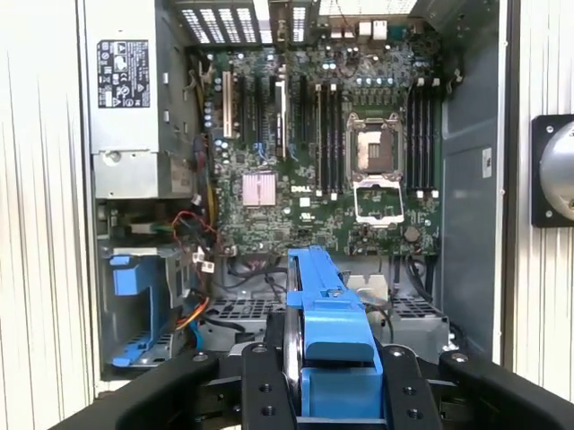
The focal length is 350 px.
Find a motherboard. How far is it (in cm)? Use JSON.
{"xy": [324, 133], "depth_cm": 47.6}
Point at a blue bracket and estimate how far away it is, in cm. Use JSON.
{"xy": [342, 374], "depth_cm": 9.2}
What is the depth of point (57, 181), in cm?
50.7
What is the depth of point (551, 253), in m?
0.51
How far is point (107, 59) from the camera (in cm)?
33.1
